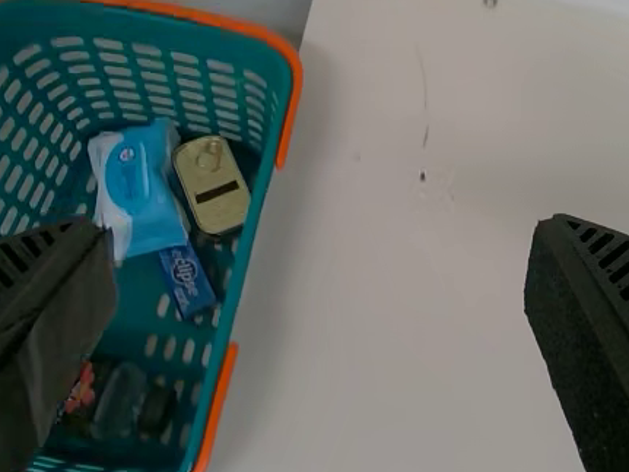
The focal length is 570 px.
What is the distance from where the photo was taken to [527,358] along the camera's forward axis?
0.43 m

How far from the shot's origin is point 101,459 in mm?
518

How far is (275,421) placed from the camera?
0.42 meters

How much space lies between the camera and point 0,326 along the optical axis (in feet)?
0.28

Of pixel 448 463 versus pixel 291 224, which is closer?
pixel 448 463

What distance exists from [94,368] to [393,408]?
0.25 m

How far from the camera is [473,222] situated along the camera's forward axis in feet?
1.53

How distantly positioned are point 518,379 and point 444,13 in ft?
1.12

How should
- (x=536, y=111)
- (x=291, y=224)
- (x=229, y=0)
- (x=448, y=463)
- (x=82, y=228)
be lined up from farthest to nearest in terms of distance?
(x=229, y=0) > (x=536, y=111) > (x=291, y=224) > (x=448, y=463) > (x=82, y=228)

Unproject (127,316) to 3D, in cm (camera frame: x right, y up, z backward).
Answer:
(-17.9, -7.6, -57.4)

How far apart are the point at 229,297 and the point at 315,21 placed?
28.6 centimetres

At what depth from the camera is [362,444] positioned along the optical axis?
0.41 meters

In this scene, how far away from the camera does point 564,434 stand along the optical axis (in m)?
0.42

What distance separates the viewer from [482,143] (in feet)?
1.60

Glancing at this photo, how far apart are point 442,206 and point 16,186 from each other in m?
0.38

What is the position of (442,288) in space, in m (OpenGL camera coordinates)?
(0.102, -0.041, -0.449)

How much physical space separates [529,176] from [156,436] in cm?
38.8

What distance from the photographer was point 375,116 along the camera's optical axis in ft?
1.62

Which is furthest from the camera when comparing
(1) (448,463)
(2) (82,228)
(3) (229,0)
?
(3) (229,0)

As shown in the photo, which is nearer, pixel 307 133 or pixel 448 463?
pixel 448 463

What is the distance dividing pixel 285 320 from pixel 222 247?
0.18 metres

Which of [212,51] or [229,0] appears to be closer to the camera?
[212,51]

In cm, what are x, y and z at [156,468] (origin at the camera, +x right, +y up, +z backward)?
(-13.3, -19.6, -51.4)
